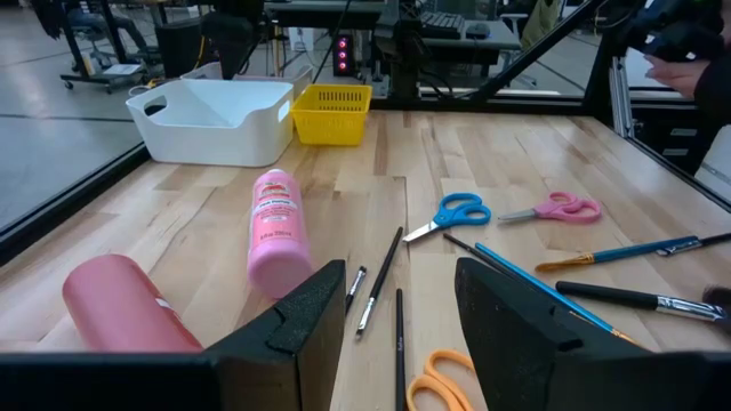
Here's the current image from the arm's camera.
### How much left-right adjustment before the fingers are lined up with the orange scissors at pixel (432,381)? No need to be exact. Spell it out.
right by three centimetres

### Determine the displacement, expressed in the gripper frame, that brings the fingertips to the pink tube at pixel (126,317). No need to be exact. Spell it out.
left by fifteen centimetres, then down by eight centimetres, then forward by eight centimetres

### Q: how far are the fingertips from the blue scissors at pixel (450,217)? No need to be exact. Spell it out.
twenty-nine centimetres

